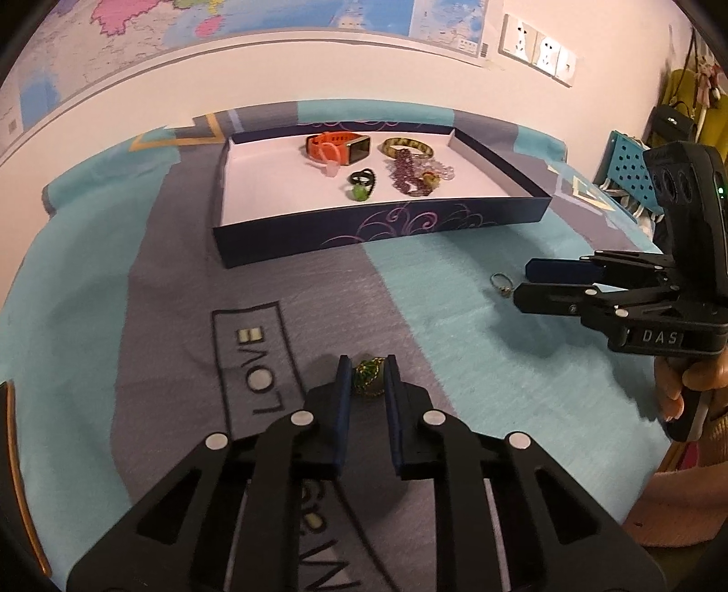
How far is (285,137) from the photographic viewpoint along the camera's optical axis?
10.57 inches

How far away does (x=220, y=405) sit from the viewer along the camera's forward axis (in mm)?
107

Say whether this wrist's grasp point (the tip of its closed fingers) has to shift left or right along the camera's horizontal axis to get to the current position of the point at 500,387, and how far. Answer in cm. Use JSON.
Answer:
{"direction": "right", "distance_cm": 7.1}

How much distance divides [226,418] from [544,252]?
26.3cm

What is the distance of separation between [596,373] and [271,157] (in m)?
0.348

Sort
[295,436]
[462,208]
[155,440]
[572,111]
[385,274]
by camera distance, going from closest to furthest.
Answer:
[295,436] → [155,440] → [385,274] → [462,208] → [572,111]

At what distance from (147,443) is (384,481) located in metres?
0.110

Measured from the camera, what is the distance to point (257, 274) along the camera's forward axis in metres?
0.161

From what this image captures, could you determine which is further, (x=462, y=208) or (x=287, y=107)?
(x=287, y=107)

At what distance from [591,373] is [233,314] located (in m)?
0.227

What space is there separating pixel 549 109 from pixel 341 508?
2.398ft

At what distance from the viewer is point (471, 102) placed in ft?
1.247

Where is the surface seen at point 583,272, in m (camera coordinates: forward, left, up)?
(0.152, -0.153, 0.016)

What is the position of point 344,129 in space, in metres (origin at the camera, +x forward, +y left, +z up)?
(0.286, 0.025, 0.193)

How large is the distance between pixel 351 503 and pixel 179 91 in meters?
0.444

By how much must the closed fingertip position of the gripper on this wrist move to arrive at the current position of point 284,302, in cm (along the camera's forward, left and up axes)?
(2.0, 4.5, 3.0)

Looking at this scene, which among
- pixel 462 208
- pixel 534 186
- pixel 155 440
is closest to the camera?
pixel 155 440

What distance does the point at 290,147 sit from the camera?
0.275m

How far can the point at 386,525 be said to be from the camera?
0.274 ft

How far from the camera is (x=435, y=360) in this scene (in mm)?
137

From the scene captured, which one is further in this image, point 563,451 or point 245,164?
point 245,164

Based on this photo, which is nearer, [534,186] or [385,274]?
[385,274]

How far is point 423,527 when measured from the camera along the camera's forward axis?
8.3cm

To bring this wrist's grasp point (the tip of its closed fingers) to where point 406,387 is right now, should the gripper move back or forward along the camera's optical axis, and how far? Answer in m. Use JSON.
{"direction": "back", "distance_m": 0.036}

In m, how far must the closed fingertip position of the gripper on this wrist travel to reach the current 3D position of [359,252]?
0.082

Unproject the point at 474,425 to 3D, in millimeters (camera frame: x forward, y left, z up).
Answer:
(115, -52, -62)

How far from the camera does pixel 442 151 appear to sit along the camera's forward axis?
324 mm
